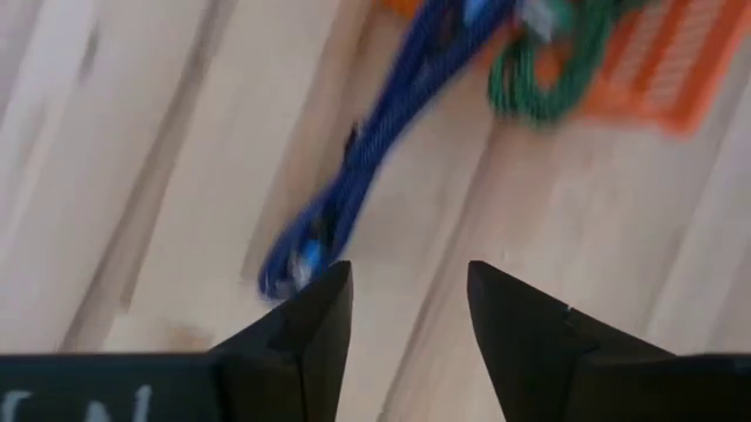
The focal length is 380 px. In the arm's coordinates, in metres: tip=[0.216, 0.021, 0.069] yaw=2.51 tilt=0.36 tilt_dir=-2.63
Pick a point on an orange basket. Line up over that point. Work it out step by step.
Orange basket: at (676, 40)
Spot straight below the gripper: (373, 248)
Gap right in the picture ≈ 0.133 m
Gap up in the picture ≈ 0.096 m
Picture right, in the arm's axes = (cos(yaw), sin(yaw)) = (cos(2.51), sin(2.51)) = (-0.807, 0.590)
Picture up, in the arm's axes = (-sin(yaw), cos(yaw)) = (-0.590, -0.807)
Move = gap right × picture right + gap up × picture up = 0.133 × (-0.807, 0.590) + 0.096 × (-0.590, -0.807) = (-0.164, 0.001) m
Target = tip + move = (0.216, 0.021) + (-0.164, 0.001) = (0.052, 0.022) m
Distance to move = √((-0.164)² + 0.001²) = 0.164 m
Lined up before the move (within 0.02 m)? 0.164 ≥ 0.02, so no
